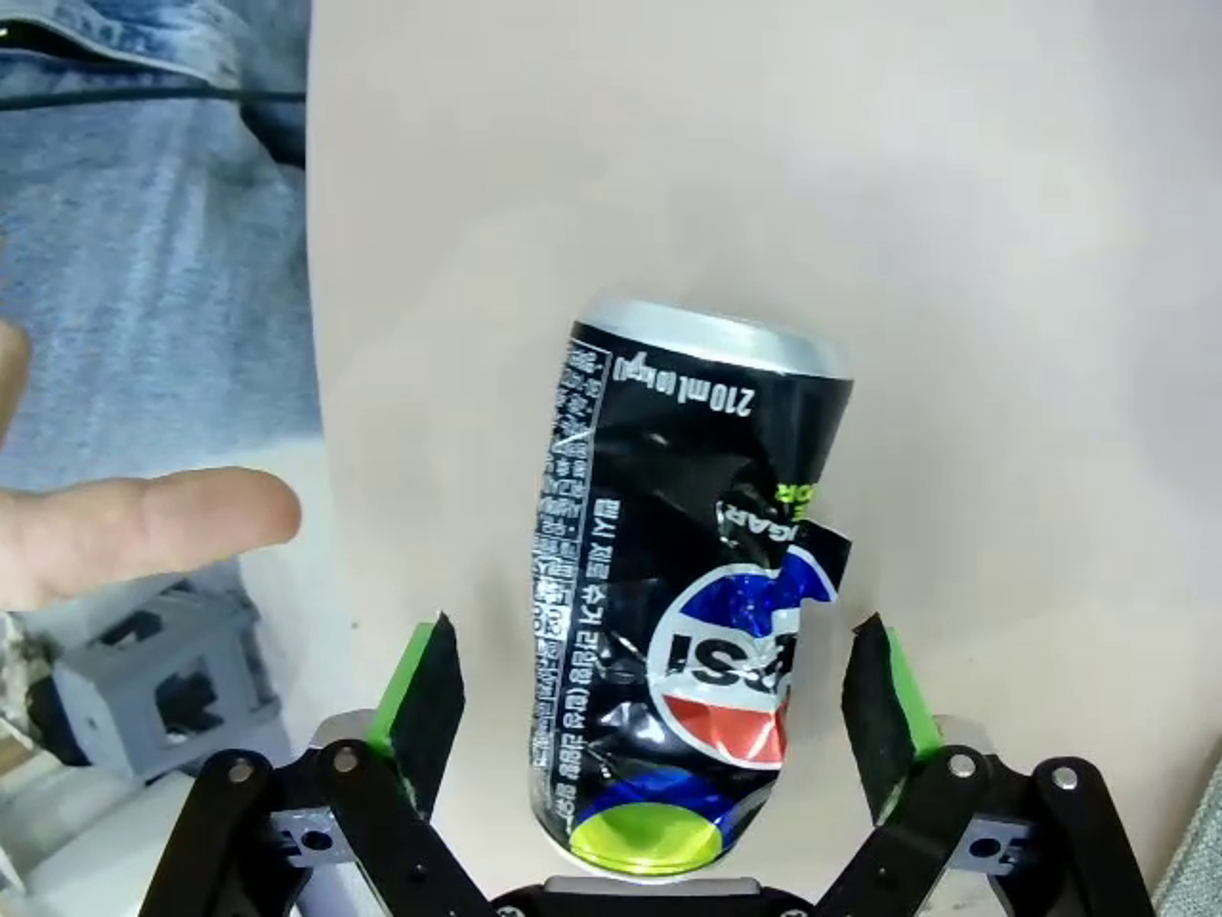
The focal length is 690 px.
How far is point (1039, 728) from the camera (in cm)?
14.0
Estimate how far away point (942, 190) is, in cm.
12.5
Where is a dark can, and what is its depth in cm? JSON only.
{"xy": [680, 558], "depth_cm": 10.7}
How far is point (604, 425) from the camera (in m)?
0.105
